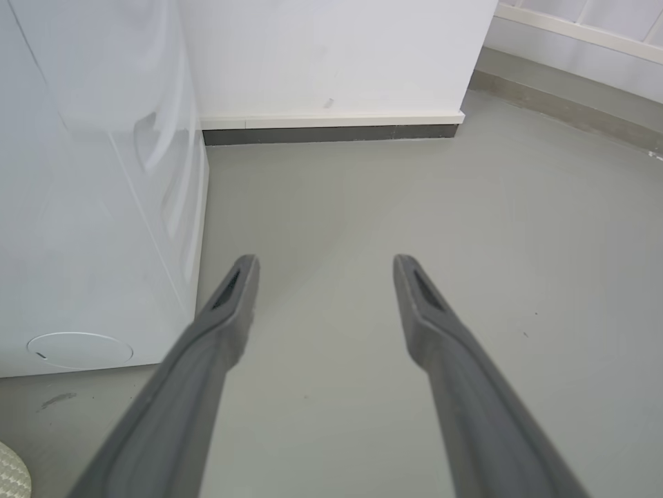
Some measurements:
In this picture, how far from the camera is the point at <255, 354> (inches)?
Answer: The camera is 20.4 in from the point at <255, 354>.
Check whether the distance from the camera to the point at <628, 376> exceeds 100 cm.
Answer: No
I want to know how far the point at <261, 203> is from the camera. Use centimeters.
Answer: Its depth is about 75.1 cm.
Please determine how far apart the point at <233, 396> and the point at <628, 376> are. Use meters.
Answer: Just about 0.621 m.
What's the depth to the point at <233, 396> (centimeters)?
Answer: Approximately 47.3 cm.
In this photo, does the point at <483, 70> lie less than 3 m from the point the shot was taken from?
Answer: Yes
